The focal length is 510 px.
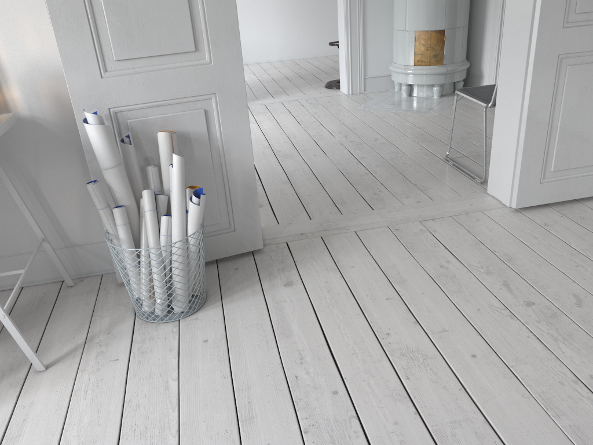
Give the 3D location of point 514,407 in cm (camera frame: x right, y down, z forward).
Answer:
(64, 55, 150)

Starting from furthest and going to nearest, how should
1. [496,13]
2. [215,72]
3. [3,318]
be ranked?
[496,13] → [215,72] → [3,318]

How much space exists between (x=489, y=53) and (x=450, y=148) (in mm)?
1736

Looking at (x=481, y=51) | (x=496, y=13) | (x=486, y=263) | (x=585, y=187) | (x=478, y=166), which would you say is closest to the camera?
(x=486, y=263)

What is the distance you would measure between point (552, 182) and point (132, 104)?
2.05 m

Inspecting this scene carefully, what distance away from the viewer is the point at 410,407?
1532mm

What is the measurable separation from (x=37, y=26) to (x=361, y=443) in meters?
1.83

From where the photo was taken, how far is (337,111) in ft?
15.7

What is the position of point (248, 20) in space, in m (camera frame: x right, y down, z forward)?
(-0.71, -2.92, 7.50)

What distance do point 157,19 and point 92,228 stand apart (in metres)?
0.95

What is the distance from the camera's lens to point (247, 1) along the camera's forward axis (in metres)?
7.39

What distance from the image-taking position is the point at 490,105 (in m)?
2.88

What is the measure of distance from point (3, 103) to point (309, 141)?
2.37m

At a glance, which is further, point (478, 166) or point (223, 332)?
point (478, 166)

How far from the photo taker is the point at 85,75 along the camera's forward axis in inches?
74.1

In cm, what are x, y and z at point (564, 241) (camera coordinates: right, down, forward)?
(123, 10, 235)

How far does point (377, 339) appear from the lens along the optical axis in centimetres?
182

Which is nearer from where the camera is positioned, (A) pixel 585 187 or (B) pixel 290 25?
(A) pixel 585 187

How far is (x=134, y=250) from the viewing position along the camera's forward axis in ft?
5.95

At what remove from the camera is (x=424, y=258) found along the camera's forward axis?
7.53 ft

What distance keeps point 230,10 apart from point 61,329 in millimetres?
1399

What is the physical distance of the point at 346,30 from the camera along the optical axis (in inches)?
202

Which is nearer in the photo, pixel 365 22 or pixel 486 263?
pixel 486 263
